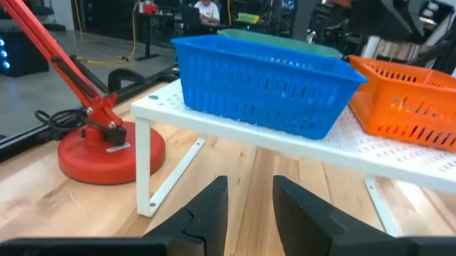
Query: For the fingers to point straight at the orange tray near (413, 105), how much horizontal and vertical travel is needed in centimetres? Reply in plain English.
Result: Needs 14.9 centimetres to the right and 1.1 centimetres up to point at the orange tray near (413, 105).
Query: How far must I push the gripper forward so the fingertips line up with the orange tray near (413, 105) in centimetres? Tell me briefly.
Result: Roughly 11.9 centimetres.
